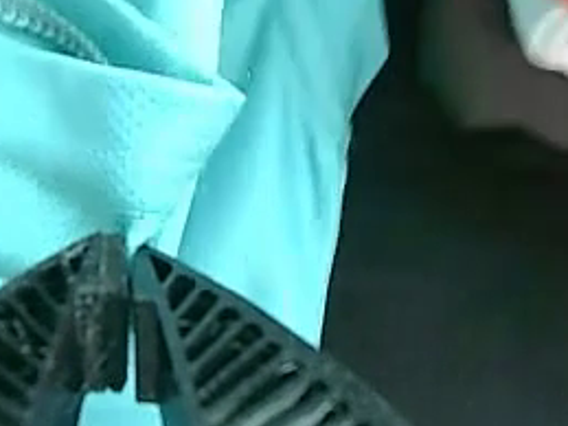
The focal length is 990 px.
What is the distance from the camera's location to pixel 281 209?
21.0cm

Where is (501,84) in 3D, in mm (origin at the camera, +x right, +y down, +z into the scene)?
(45, -27, 209)

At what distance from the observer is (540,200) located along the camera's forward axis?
24.3 cm

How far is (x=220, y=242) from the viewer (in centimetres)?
20.4

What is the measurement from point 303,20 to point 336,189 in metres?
0.039

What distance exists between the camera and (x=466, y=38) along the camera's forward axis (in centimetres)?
21.2

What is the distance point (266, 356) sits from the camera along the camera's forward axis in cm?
10.9

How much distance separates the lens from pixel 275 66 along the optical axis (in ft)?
0.718

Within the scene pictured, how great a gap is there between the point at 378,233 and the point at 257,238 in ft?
0.126

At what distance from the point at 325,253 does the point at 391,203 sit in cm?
2.5

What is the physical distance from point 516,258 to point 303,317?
2.37 inches

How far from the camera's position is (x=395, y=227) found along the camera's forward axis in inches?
9.25

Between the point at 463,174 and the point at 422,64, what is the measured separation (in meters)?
0.029

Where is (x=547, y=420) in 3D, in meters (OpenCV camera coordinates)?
(0.060, 0.047, 0.242)

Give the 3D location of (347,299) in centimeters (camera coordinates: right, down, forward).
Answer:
(1.4, 2.0, 23.2)

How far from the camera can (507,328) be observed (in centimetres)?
24.0

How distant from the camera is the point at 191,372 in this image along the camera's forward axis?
0.346ft
